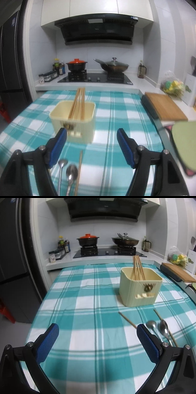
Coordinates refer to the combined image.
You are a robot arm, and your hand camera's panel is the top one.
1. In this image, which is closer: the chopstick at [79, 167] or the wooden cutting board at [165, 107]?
the chopstick
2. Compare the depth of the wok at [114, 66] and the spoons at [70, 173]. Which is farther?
the wok
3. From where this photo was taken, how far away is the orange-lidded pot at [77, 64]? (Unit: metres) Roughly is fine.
around 0.93 metres
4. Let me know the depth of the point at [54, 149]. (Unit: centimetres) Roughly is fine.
around 7 centimetres
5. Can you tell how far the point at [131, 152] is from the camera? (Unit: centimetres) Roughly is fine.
around 7 centimetres
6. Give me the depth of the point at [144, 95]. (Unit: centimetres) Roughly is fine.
around 59 centimetres
